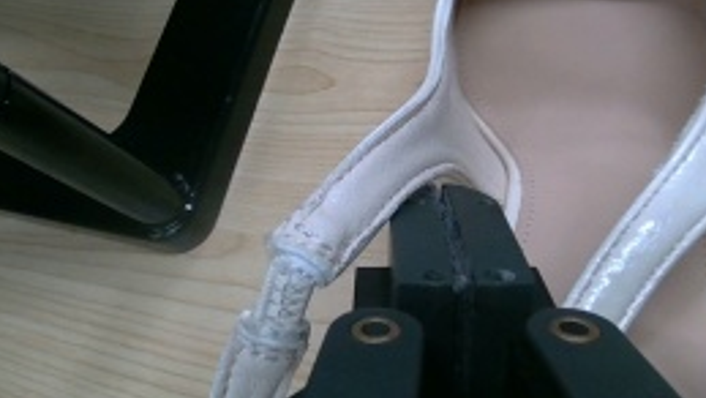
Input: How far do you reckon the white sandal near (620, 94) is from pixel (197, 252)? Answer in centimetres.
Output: 13.6 cm
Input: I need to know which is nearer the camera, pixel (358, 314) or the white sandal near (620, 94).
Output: pixel (358, 314)
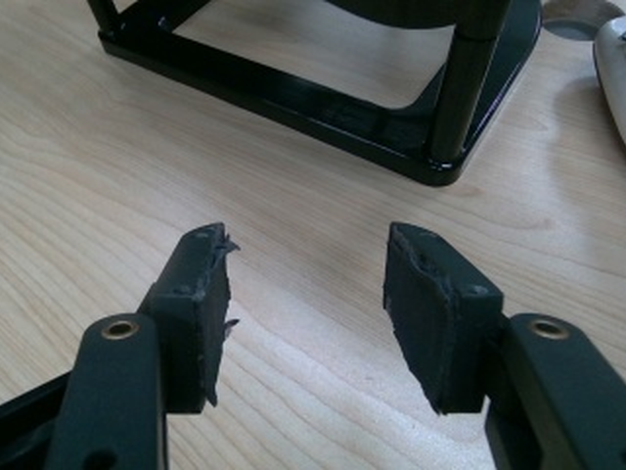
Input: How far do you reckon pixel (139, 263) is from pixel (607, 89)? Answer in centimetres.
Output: 24.8 cm
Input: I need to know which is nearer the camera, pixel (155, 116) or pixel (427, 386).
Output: pixel (427, 386)
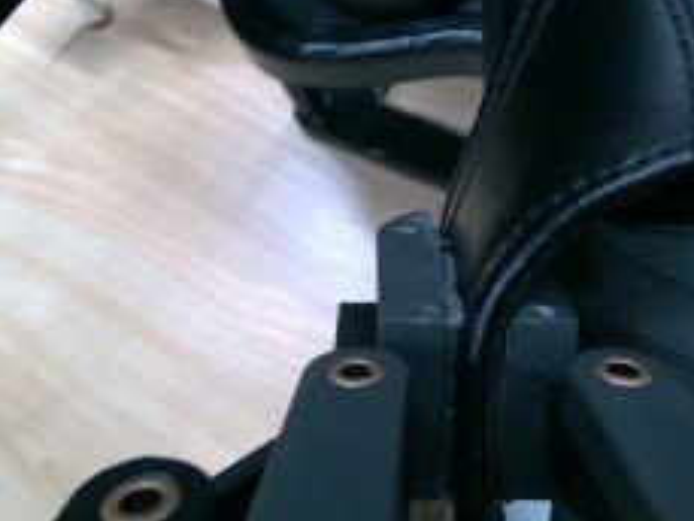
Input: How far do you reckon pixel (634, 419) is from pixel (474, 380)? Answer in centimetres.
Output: 2.1 cm
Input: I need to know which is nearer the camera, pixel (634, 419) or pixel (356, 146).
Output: pixel (634, 419)
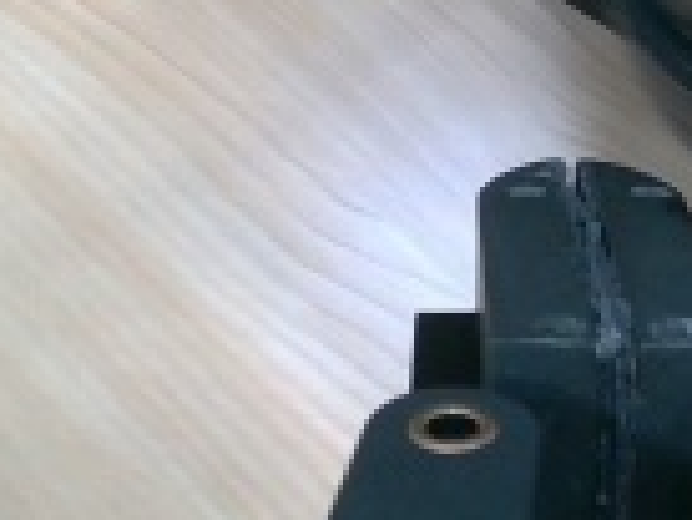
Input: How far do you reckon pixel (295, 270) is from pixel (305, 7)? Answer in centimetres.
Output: 8.6 cm
